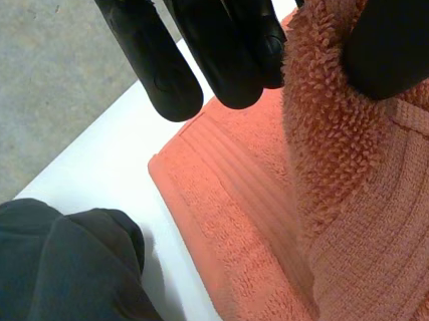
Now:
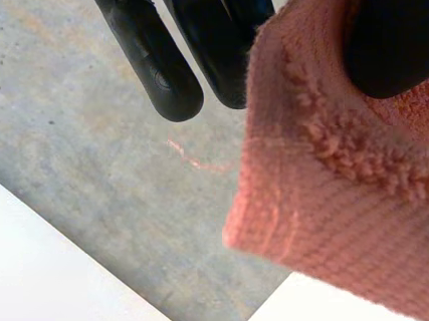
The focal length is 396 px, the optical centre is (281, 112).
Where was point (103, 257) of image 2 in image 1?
out of view
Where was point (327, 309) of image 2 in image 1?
[98, 161]
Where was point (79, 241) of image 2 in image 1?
out of view
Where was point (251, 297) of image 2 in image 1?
[29, 162]
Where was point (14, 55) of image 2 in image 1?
out of view
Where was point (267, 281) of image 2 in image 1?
[49, 144]
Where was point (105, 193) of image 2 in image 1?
out of view
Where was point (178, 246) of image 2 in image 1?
out of view
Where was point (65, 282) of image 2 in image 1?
out of view
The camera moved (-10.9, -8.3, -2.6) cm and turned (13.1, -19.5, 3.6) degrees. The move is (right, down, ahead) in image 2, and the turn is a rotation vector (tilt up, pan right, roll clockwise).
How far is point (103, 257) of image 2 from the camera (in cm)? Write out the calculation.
Same point in image 1: out of view, so can't triangulate
Depth by eye ≈ 65.3 cm
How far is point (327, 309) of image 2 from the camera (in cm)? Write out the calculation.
Same point in image 1: (98, 161)
Lens distortion: small
With the camera's turn undone = (98, 161) rotated by (-13.1, 19.5, -3.6) degrees = (245, 256)
Parallax in x = 245 − 327 = -82 px
Pixels from centre = 245 − 281 = -36 px
Depth = (focal length × move right − pixels from centre × move ahead) ÷ parallax = (396 × (-10.9) − (-36) × (-2.6)) ÷ (-82) = (-4316.4 − 93.6) ÷ (-82) = -4410 ÷ (-82) = 53.8 cm
